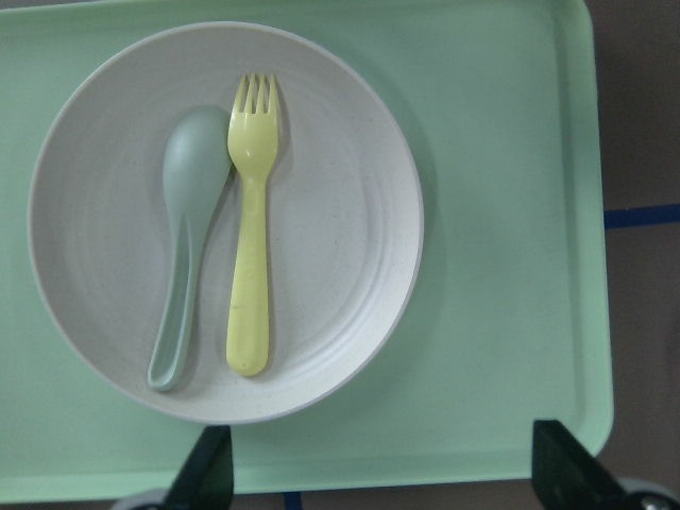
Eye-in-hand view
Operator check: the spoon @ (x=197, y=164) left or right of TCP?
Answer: left
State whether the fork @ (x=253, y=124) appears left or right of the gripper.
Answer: left
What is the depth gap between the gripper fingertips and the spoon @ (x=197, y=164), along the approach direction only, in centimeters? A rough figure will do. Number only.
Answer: 10
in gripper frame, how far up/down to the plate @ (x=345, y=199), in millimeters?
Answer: 77 up
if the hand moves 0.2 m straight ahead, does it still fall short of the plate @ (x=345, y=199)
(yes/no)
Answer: no
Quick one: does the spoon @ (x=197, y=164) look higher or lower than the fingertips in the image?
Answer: higher
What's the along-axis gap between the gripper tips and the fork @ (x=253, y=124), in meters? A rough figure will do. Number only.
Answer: 0.11
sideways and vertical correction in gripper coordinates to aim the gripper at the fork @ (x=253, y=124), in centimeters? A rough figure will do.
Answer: 6 to the left, 12 up
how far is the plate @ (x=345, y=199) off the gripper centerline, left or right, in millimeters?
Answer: 11 to the left
